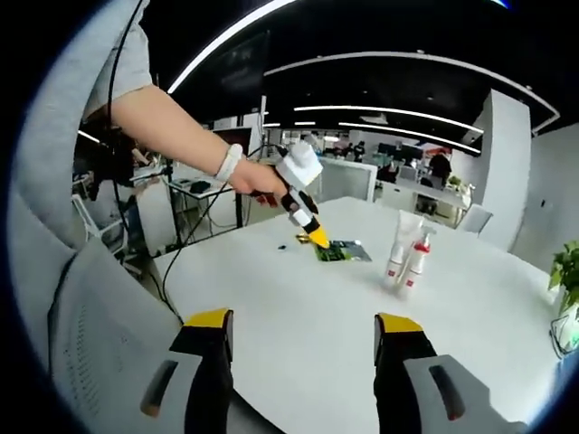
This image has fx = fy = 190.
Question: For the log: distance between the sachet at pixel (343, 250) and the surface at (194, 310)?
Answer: Roughly 43.4 centimetres.

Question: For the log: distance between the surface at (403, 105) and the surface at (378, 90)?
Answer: Roughly 84.5 centimetres.

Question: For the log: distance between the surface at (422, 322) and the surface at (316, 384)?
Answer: Roughly 25.4 centimetres.

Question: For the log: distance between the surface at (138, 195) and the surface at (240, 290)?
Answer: Roughly 161.9 centimetres.

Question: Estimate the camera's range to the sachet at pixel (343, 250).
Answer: Looks like 56.5 centimetres.

